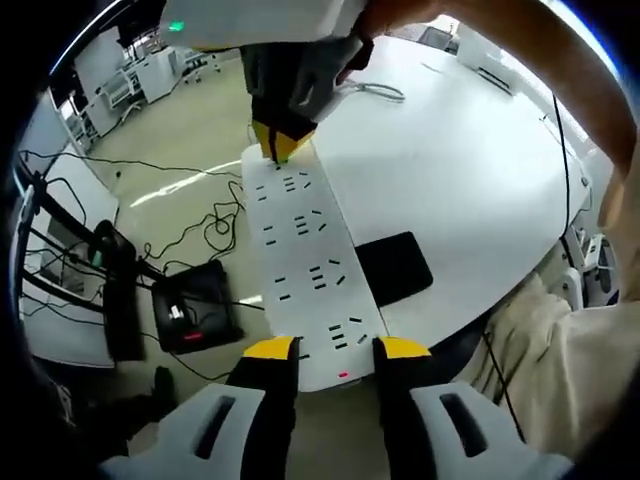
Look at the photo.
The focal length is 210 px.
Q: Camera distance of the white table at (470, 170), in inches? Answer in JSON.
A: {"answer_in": 8.9}
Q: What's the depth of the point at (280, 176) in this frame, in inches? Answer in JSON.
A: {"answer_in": 6.9}
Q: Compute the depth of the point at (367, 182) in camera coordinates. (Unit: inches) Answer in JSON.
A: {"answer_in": 7.7}
